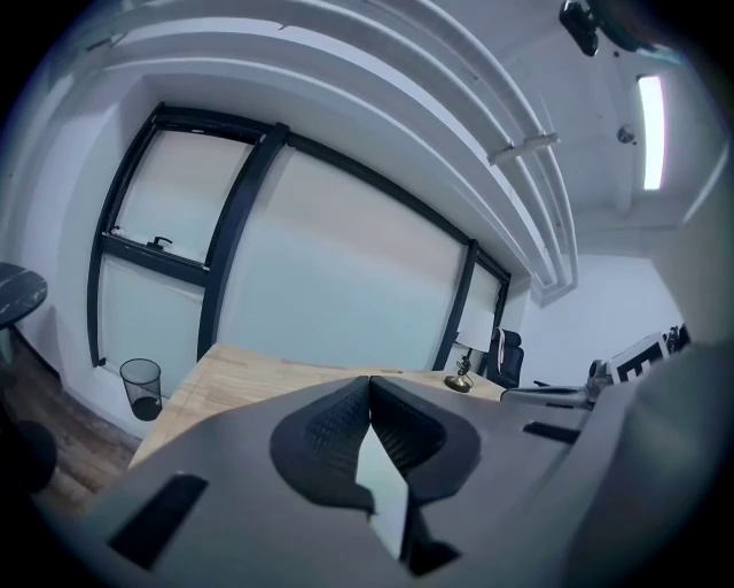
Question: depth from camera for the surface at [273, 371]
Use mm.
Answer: roughly 434 millimeters

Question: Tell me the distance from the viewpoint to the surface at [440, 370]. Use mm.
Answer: roughly 1301 millimeters

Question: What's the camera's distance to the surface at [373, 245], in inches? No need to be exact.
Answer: roughly 40 inches

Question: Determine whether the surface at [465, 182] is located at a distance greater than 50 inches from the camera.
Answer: no

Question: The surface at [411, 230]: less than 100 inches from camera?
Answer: yes

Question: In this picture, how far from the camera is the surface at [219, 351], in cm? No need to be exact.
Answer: roughly 40 centimeters

